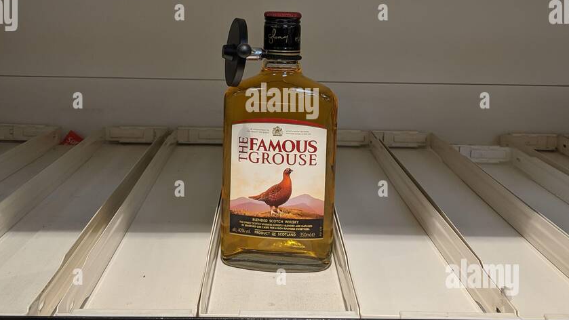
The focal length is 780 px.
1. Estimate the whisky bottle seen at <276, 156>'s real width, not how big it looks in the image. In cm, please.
My estimate is 8.8 cm.
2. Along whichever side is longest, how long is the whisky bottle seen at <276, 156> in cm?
close to 20.6 cm
